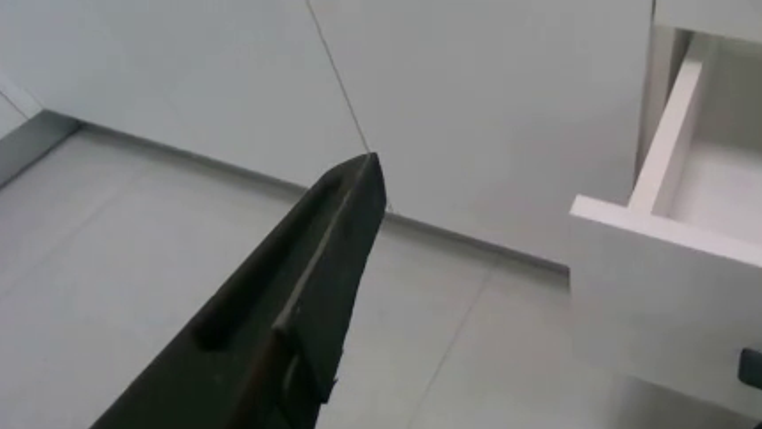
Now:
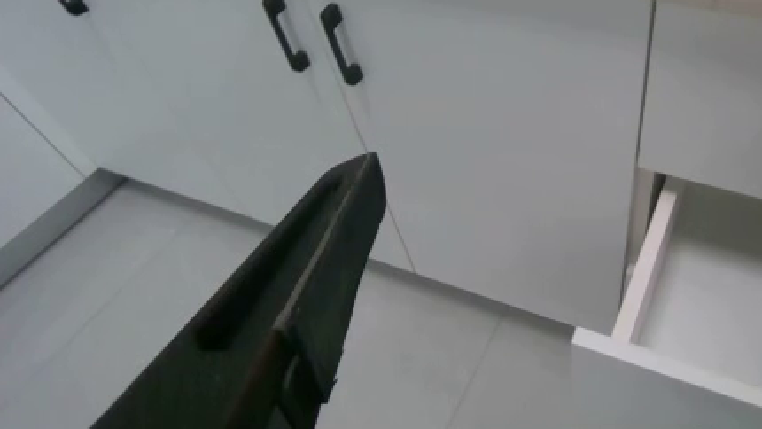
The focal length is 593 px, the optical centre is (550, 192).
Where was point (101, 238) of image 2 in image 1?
[48, 186]
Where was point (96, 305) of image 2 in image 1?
[36, 257]
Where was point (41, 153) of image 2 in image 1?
out of view
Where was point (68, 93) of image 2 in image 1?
out of view
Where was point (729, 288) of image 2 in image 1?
out of view
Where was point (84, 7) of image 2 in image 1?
out of view
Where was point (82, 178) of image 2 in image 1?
[24, 119]
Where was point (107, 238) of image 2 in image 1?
[54, 186]
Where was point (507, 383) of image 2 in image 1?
[500, 339]
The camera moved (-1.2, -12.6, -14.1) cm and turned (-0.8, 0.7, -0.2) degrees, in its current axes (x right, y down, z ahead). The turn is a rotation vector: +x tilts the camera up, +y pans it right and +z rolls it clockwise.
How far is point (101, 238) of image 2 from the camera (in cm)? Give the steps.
Match in image 1: (48, 186)
Lens distortion: small
Without the rotation = (48, 186) rotated by (0.8, -0.7, 0.2) degrees = (35, 176)
Parallax in x = 35 - 101 = -66 px
Pixels from centre = 35 - 550 = -515 px
Depth = (focal length × move right - pixels from centre × move ahead) / parallax = (593 × (-1.2) - (-515) × (-14.1)) / (-66) = (-711.6 - 7261.5) / (-66) = -7973.1 / (-66) = 120.8 cm
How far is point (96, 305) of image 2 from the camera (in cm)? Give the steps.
Match in image 1: (36, 257)
Lens distortion: small
Without the rotation = (36, 257) rotated by (0.8, -0.7, 0.2) degrees = (24, 247)
Parallax in x = 24 - 96 = -72 px
Pixels from centre = 24 - 550 = -526 px
Depth = (focal length × move right - pixels from centre × move ahead) / parallax = (593 × (-1.2) - (-526) × (-14.1)) / (-72) = (-711.6 - 7416.6) / (-72) = -8128.2 / (-72) = 112.9 cm
